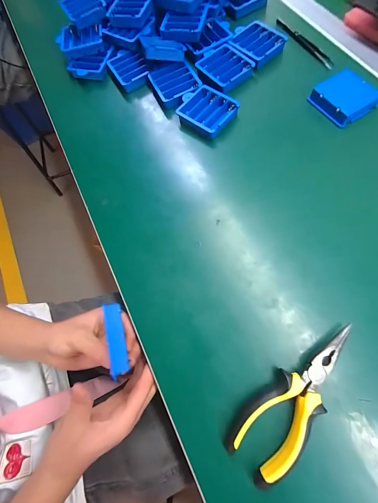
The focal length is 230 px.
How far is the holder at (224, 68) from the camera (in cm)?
34.9
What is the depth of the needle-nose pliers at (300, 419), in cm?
21.1
